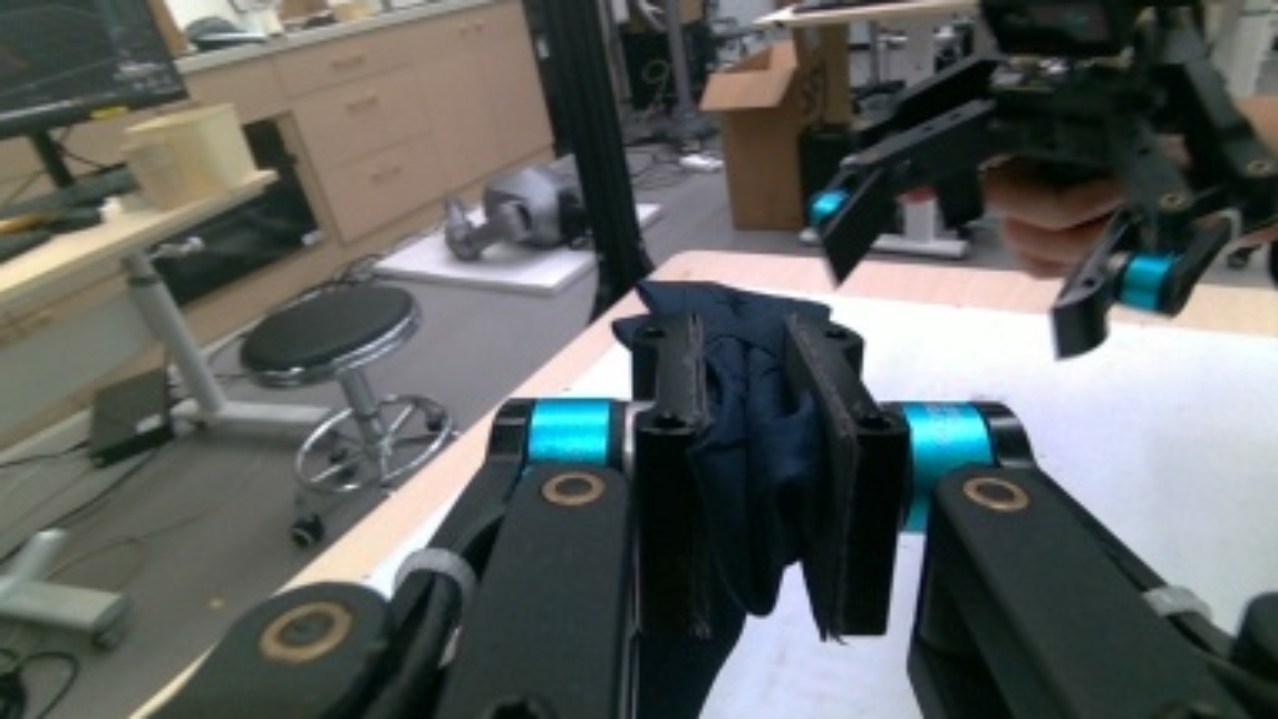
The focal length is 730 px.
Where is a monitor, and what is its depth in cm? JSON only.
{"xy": [65, 58], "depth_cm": 144.4}
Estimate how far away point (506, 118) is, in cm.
334.5
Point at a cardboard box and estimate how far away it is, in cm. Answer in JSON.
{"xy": [764, 98], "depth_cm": 216.3}
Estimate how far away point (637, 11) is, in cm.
350.2
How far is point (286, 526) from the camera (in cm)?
149.9
